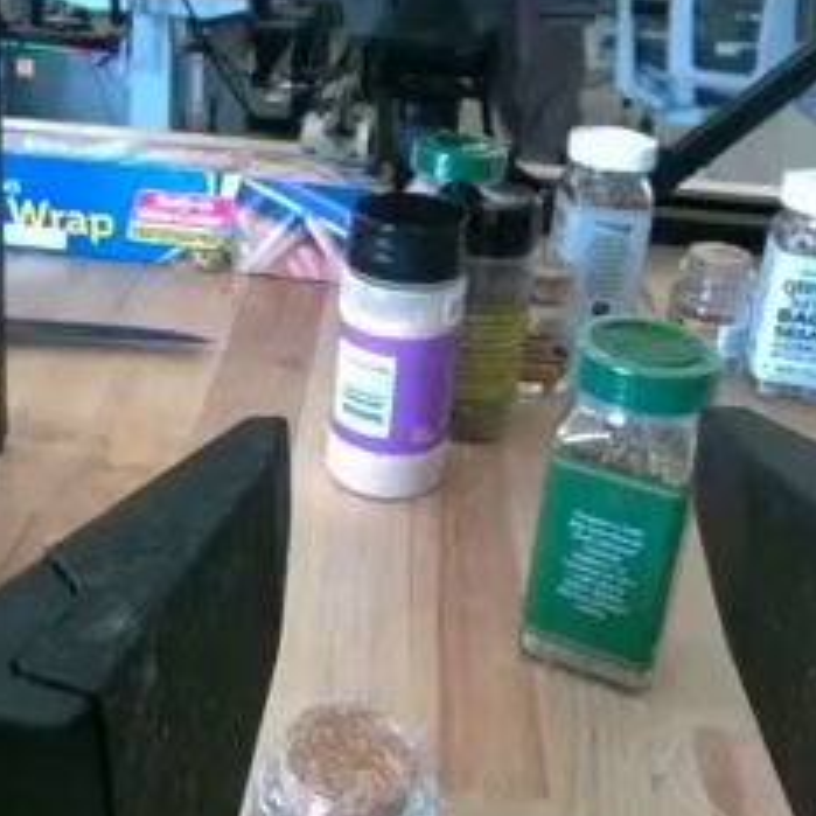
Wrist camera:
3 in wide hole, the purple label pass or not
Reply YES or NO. YES
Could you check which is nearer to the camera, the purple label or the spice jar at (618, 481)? spice jar
